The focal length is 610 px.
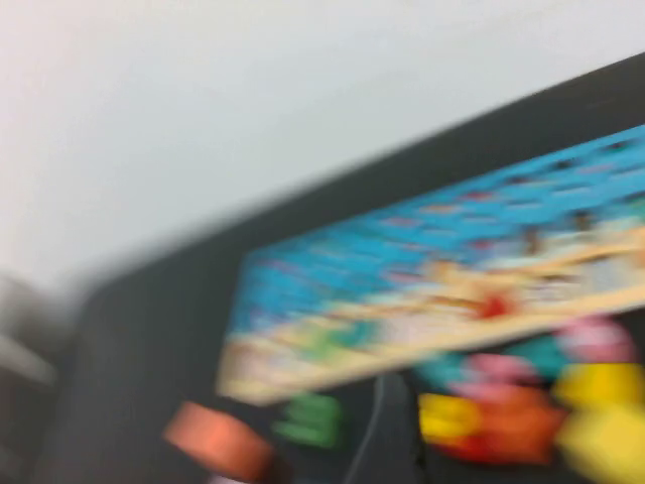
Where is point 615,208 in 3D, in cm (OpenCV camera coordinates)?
(22.5, -3.1, 46.1)

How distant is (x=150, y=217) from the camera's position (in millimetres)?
816

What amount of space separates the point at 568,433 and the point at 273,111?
457 millimetres

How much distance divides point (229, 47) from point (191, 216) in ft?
0.82

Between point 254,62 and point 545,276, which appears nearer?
point 545,276

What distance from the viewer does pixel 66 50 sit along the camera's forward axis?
655 millimetres

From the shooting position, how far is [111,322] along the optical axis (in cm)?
78.0

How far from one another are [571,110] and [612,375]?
290 mm

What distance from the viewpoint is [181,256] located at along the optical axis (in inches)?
30.91

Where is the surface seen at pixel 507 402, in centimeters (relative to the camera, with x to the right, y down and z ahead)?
(12.2, 9.8, 38.9)

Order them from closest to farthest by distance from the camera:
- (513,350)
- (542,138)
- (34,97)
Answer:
(513,350) < (542,138) < (34,97)

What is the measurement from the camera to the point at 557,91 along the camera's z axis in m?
0.60

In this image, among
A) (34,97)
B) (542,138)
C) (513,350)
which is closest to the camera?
(513,350)

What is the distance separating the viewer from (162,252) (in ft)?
2.70

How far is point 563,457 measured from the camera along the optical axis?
357 mm

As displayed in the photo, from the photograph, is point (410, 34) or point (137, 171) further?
point (137, 171)

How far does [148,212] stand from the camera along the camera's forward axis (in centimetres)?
81.1

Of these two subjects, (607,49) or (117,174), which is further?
(117,174)

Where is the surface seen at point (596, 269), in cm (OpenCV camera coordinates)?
(19.9, 1.4, 43.4)

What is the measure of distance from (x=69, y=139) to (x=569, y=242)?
1.885ft

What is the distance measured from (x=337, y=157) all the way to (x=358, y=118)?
5.9cm

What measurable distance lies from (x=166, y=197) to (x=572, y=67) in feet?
1.62

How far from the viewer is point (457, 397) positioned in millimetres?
418
